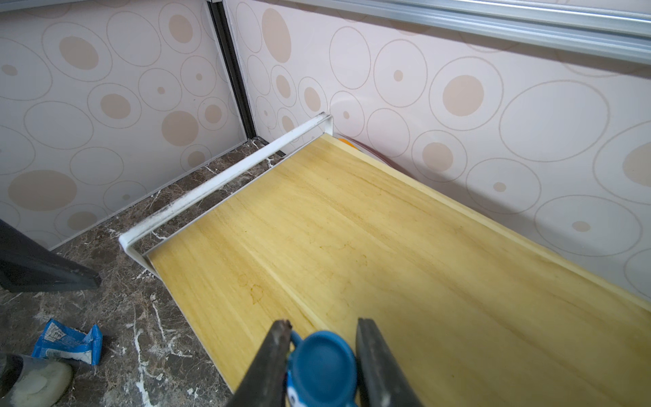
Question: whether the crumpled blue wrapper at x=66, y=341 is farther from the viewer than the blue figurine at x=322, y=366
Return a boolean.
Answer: true

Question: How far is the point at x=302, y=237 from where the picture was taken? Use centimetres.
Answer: about 17.4 centimetres

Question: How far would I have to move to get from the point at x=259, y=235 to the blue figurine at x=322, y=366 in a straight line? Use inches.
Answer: about 4.4 inches

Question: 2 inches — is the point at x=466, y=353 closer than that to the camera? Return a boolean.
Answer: false

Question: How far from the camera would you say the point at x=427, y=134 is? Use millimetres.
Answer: about 424 millimetres

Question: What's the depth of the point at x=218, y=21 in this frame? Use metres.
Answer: about 0.630 metres

